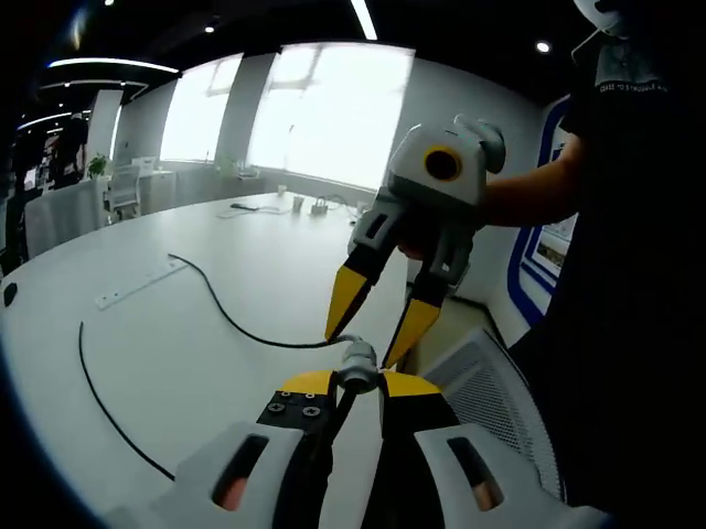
**Check: pixel (x=461, y=140) nearer than 20 cm to camera? Answer yes or no.**
Yes.

**I need to know: is pixel (x=484, y=316) nearer the camera than pixel (x=258, y=284) is? Answer yes or no.**
No.

**I need to know if pixel (x=527, y=302) is closer than 230 cm to the camera. Answer yes or no.**
Yes.

